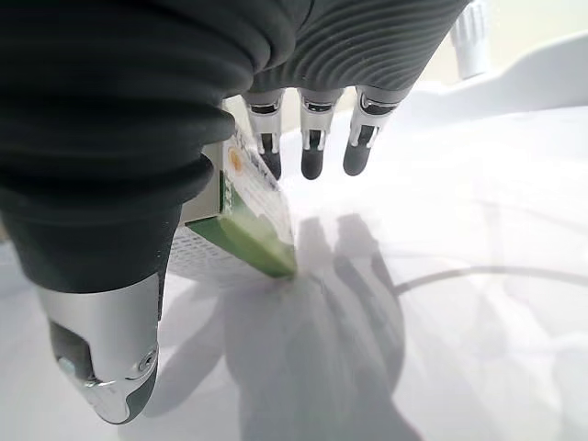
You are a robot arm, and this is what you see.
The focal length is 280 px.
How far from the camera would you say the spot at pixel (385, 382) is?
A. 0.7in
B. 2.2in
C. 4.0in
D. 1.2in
C
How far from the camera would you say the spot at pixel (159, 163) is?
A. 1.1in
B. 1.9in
B
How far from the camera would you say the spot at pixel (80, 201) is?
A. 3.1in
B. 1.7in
B
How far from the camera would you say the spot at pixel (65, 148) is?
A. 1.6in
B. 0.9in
A
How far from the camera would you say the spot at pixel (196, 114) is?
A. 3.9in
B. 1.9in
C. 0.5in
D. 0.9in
B
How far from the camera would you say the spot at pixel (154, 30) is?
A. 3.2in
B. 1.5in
B
